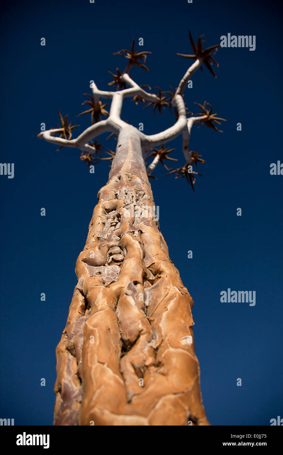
Operator: Checking: how far is the spiky leaf rosette seen at x=202, y=53 from my camera right now?
A) 3.48 m B) 6.68 m
Robot: A
